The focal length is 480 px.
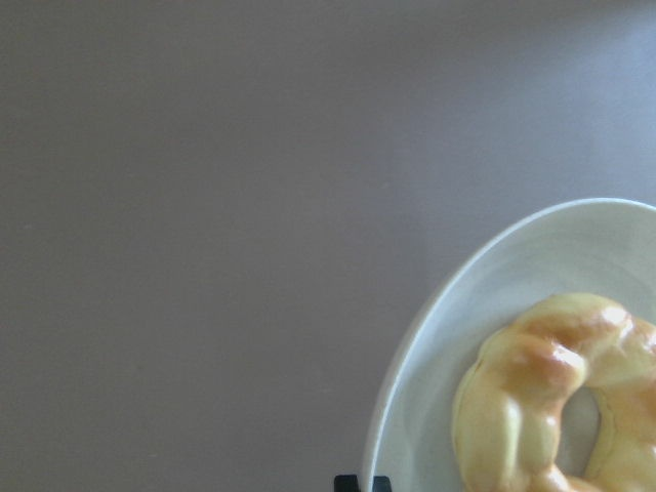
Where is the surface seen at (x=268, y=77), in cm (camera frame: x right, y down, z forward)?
(-2.9, -8.1, 22.5)

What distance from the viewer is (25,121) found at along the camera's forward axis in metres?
0.195

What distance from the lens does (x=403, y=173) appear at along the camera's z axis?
0.816 feet

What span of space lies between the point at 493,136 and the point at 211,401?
20.2 centimetres

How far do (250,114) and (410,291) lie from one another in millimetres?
121

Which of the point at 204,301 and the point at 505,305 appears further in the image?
the point at 204,301

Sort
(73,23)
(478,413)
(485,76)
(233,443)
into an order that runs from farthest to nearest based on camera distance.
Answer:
(485,76) → (233,443) → (73,23) → (478,413)

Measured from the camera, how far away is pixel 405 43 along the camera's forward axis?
24.5cm

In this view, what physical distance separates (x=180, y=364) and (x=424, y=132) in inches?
6.59

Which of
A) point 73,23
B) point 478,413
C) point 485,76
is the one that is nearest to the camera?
point 478,413

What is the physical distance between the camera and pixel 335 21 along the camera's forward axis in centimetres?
23.3

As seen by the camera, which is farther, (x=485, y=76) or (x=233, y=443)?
(x=485, y=76)

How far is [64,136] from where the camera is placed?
20.0 centimetres

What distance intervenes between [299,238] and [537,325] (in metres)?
0.114

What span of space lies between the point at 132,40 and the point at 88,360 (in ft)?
0.458

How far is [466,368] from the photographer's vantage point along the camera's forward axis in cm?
16.9

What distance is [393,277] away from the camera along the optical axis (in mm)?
249

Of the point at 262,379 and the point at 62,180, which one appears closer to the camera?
the point at 62,180

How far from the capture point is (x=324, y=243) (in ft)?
0.775

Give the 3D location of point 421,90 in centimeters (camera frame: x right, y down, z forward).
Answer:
(4.9, -8.3, 25.0)

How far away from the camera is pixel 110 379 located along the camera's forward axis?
0.684 feet

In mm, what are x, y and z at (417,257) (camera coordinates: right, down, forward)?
(47, 5, 253)

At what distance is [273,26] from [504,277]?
0.155 m
